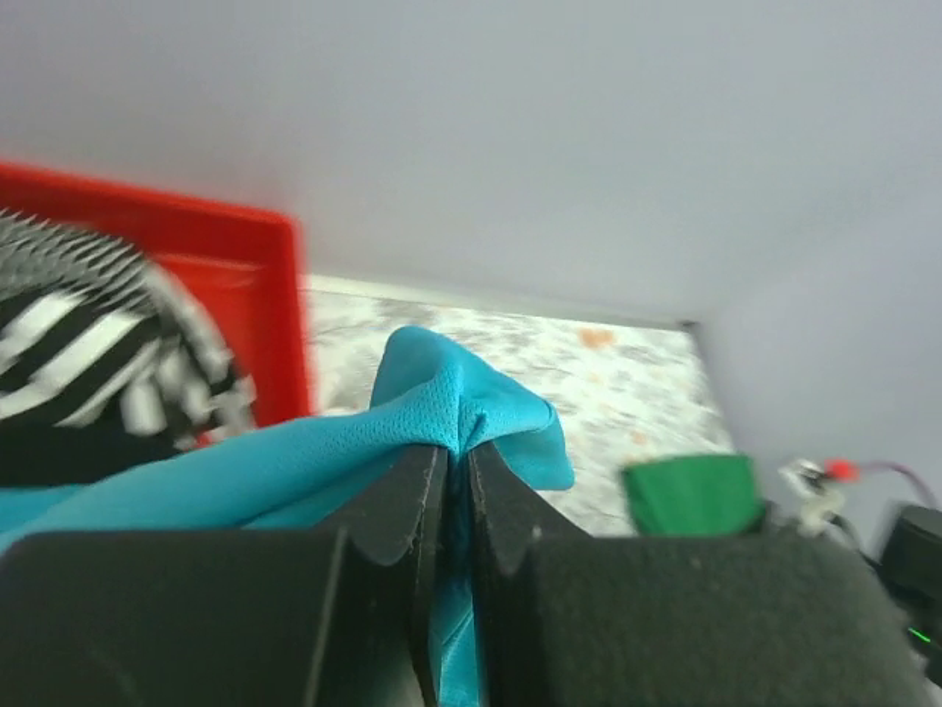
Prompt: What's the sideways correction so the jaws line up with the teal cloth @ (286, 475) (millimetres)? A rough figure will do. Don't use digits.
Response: Thirty-four millimetres to the left.

